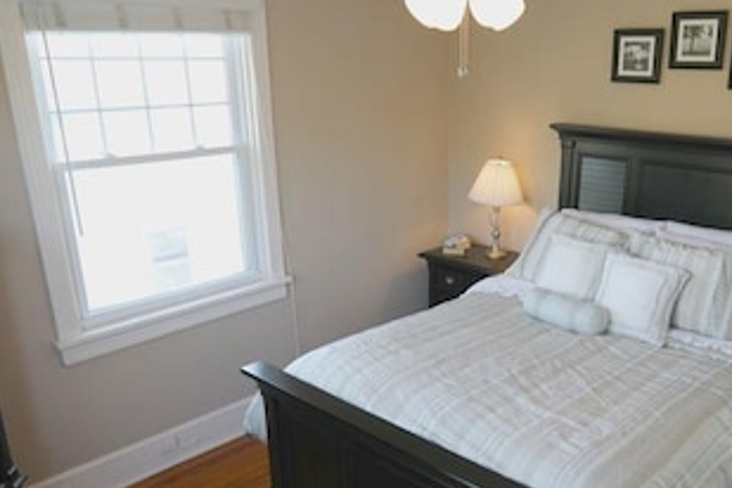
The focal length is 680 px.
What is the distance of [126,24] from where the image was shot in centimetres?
309

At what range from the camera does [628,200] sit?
11.8 ft

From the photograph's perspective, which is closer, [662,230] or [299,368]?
[299,368]

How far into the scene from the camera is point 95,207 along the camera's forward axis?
3.20 m

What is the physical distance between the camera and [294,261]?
3887mm

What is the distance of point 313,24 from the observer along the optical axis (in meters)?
3.72

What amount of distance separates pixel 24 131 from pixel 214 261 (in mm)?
1071

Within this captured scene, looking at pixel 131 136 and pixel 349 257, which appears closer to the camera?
pixel 131 136

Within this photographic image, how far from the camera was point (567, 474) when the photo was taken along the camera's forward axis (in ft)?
6.28

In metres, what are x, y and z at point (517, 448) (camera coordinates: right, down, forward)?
(0.49, 0.66, 2.06)

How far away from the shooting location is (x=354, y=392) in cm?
252

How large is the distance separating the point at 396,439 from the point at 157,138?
190 centimetres

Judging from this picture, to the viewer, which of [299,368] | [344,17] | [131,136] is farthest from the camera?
[344,17]

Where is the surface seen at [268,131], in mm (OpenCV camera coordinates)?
(-470, -553, 3614)

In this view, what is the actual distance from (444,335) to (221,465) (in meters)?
1.40

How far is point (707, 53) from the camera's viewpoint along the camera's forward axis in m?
3.26

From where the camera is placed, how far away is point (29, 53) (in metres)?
2.88

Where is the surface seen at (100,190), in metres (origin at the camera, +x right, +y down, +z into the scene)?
(-1.15, -0.22, 3.20)

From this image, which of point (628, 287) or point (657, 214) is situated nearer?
point (628, 287)

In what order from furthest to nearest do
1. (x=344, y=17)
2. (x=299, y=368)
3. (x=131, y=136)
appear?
(x=344, y=17) → (x=131, y=136) → (x=299, y=368)

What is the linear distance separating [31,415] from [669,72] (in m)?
3.40

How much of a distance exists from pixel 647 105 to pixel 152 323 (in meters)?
2.74

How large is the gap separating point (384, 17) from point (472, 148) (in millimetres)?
970
